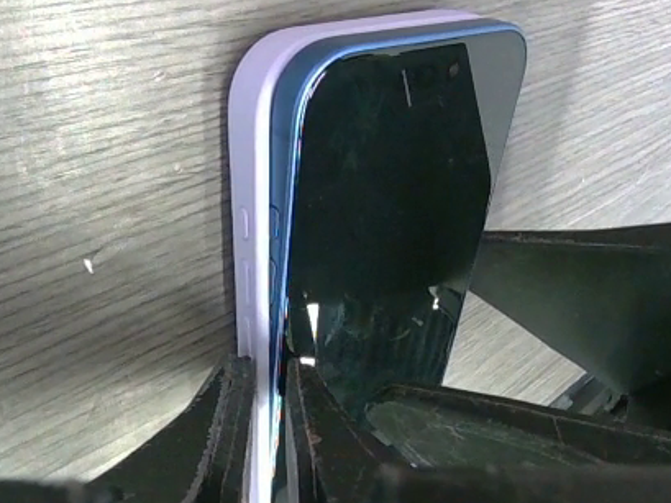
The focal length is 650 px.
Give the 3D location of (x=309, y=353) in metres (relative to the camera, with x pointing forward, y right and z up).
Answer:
(0.146, -0.006, -0.023)

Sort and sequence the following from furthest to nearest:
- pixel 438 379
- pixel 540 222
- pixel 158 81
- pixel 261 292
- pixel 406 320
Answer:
pixel 540 222, pixel 438 379, pixel 406 320, pixel 261 292, pixel 158 81

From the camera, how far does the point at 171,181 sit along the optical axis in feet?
0.401

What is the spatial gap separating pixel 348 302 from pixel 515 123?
9.3 cm

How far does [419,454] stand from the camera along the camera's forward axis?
0.495ft

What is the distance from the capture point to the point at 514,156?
0.214 meters

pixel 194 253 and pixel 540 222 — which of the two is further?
pixel 540 222

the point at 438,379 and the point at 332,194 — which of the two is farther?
the point at 438,379

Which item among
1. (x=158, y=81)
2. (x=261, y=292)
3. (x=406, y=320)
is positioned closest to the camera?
(x=158, y=81)

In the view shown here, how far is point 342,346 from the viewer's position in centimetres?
15.4

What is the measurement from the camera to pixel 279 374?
14.4 centimetres

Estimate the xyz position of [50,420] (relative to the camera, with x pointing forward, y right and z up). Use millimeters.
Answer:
(121, -57, -33)

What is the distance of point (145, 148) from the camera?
0.379ft

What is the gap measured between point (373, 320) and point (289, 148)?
57 mm

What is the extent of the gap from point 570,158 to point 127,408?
0.183 meters

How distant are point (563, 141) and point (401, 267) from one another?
10.8 cm

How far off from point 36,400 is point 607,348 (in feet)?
0.523

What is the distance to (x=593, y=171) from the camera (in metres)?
0.262

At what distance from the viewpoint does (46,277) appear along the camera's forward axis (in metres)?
0.110

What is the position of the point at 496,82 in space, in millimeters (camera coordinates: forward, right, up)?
(152, 36, 38)

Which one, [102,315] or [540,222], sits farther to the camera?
[540,222]

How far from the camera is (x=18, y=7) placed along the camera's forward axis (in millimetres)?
92
